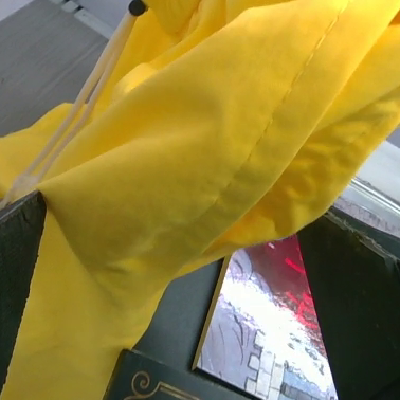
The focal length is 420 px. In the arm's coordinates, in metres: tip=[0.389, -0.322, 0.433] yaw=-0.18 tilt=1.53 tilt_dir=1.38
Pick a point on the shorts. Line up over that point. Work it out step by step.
Shorts: pixel (267, 103)
Where the gripper would land: (173, 198)
Error right in the picture ≈ -0.002 m
Error up in the picture ≈ -0.013 m, after correcting for the viewing angle (in raw pixels, the point is above the landing spot)
Picture right, in the arm's axes = (cos(yaw), sin(yaw)) = (cos(-0.18), sin(-0.18)) = (0.984, -0.179)
Picture up, in the arm's axes = (-sin(yaw), cos(yaw)) = (0.179, 0.984)
Move = error right × picture right + error up × picture up = -0.002 × (0.984, -0.179) + (-0.013) × (0.179, 0.984) = (-0.004, -0.012) m
Target = tip + move = (0.389, -0.322) + (-0.004, -0.012) = (0.385, -0.334) m
Distance to move = √((-0.004)² + (-0.012)²) = 0.013 m
Lined up already (within 0.02 m)? 0.013 < 0.02, so yes
